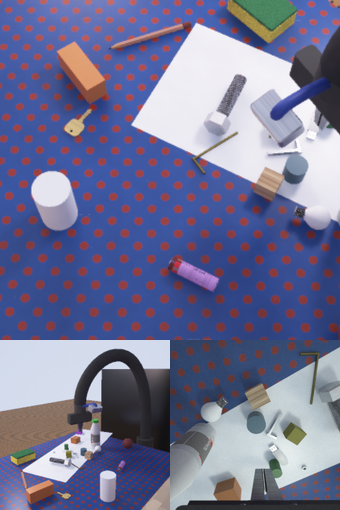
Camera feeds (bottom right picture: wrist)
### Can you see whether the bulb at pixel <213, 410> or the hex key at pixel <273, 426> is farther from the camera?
the hex key

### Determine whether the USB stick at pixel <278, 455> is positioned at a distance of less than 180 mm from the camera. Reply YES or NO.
NO

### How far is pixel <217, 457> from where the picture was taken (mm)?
260 mm

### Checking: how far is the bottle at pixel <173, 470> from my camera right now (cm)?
12.7 cm

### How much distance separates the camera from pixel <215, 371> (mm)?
204 mm

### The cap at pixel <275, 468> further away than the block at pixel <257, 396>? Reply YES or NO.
YES

